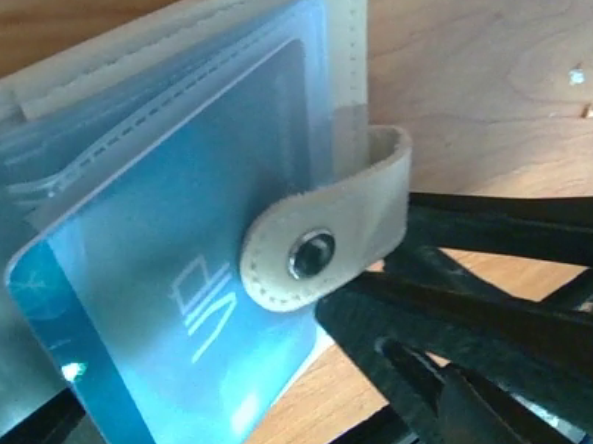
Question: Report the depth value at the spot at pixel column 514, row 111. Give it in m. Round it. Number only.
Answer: 0.17

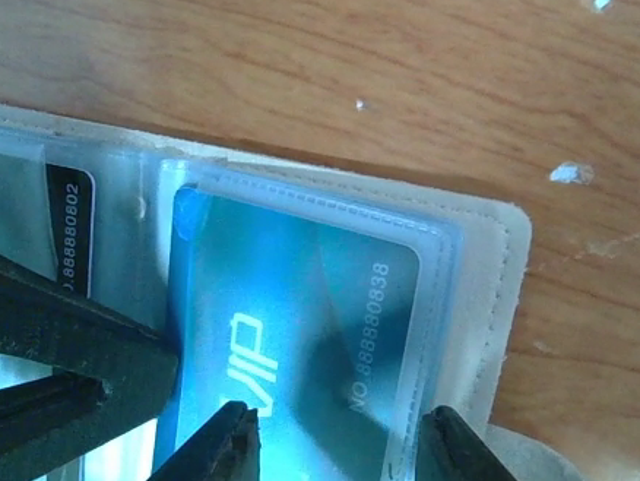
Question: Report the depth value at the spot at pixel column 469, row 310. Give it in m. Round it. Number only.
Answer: 0.10

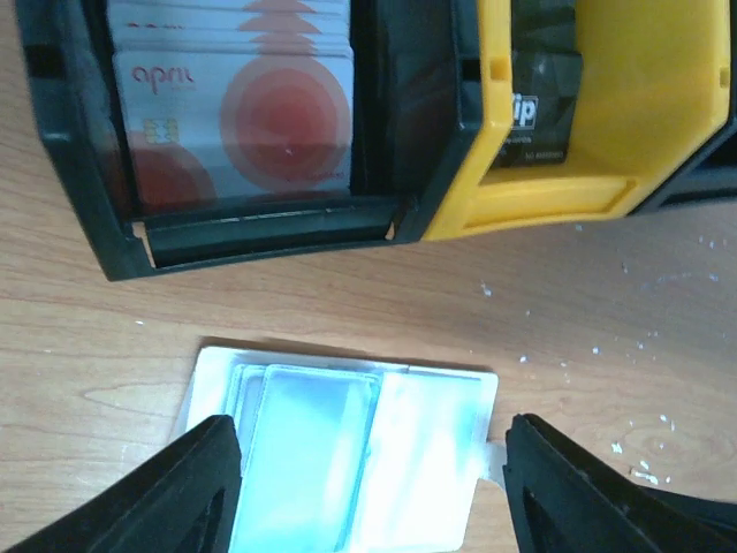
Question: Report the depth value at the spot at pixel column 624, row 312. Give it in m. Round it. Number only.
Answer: 0.29

